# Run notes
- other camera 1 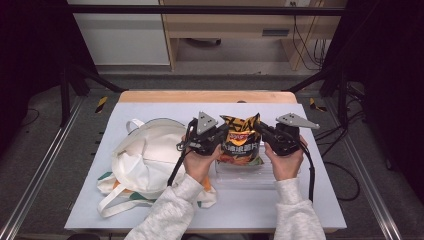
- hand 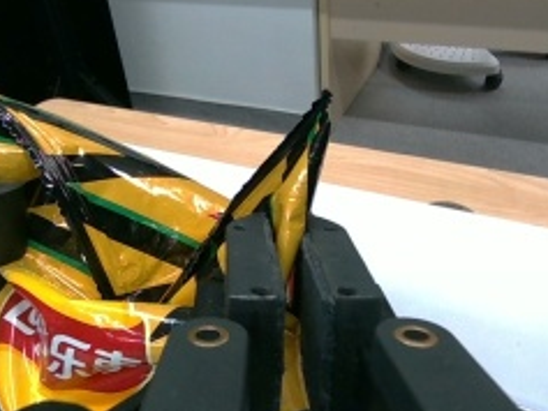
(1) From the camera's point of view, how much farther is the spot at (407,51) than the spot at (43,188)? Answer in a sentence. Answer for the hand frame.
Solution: Depth-wise, the spot at (407,51) exceeds the spot at (43,188) by 173.6 cm.
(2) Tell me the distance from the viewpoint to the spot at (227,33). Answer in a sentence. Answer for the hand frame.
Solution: Along the camera's viewing axis, the spot at (227,33) is 156.5 cm out.
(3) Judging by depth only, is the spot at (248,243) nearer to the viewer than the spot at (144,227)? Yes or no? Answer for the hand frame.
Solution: yes
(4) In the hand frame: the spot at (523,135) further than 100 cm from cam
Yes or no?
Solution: yes
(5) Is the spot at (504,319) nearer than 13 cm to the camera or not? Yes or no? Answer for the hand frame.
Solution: no
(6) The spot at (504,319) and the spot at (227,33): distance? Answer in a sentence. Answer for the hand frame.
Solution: The distance separating the spot at (504,319) and the spot at (227,33) is roughly 141.4 cm.
